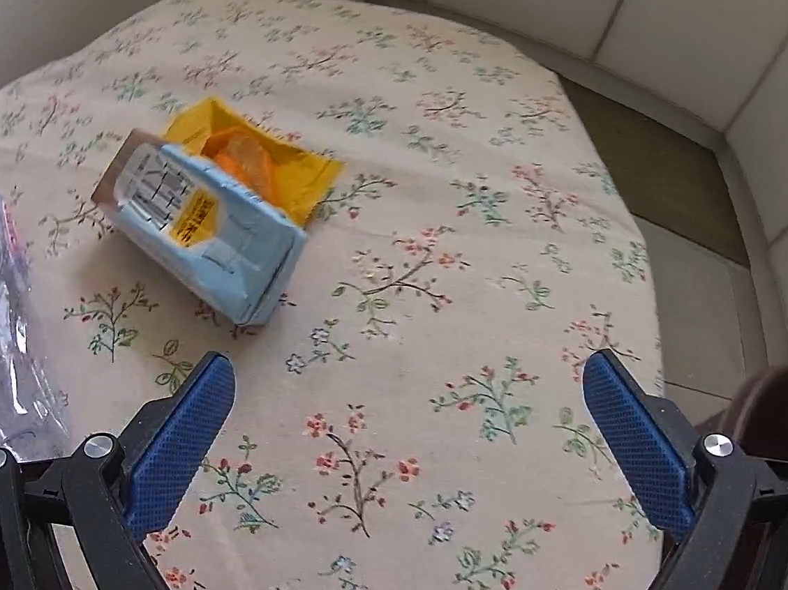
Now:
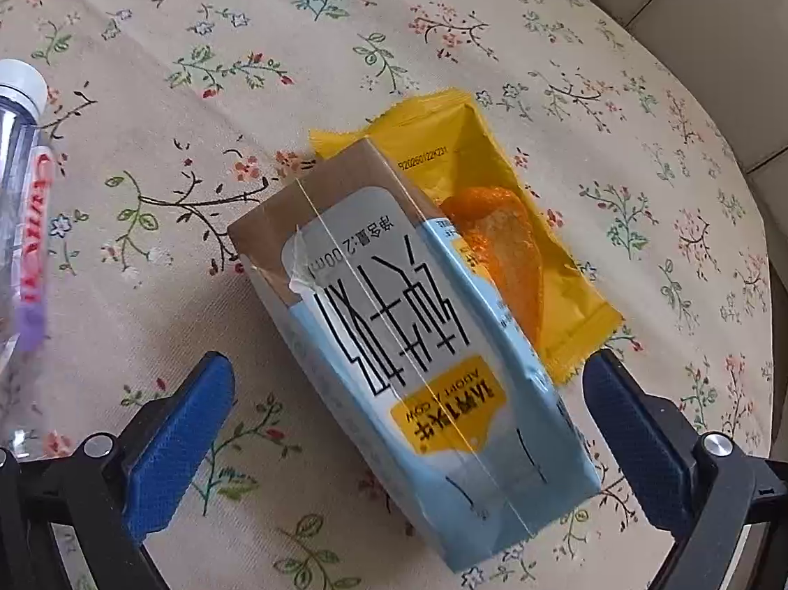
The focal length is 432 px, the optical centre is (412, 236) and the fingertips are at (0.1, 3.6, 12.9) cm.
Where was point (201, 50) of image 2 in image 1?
[70, 144]
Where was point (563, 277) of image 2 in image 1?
[299, 161]
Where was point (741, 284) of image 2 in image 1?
[518, 118]
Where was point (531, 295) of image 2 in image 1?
[263, 172]
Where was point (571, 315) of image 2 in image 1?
[308, 177]
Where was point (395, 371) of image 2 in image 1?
[167, 215]
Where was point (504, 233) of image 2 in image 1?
[239, 148]
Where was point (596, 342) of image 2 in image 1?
[330, 185]
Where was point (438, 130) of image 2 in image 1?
[197, 120]
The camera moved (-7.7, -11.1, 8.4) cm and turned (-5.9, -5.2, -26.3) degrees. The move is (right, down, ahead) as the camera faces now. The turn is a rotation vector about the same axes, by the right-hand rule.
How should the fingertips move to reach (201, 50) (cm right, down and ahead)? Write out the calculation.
In image 1: (70, 144)
Lens distortion: too large to triangulate
Depth ≈ 16.3 cm
Right of the camera ≈ -9.4 cm
Down from the camera ≈ -8.3 cm
From the fingertips = (right, down, depth) − fingertips = (-9.4, -8.3, 16.3) − (0.1, 3.6, 12.9) = (-9.5, -11.9, 3.4) cm
Would closing now pinch that exact spot? no
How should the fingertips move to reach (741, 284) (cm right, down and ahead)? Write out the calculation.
In image 1: (518, 118)
Lens distortion: too large to triangulate
Depth ≈ 24.6 cm
Right of the camera ≈ 24.1 cm
Down from the camera ≈ 3.5 cm
From the fingertips = (right, down, depth) − fingertips = (24.1, 3.5, 24.6) − (0.1, 3.6, 12.9) = (24.0, -0.1, 11.7) cm
Would closing now pinch that exact spot? no
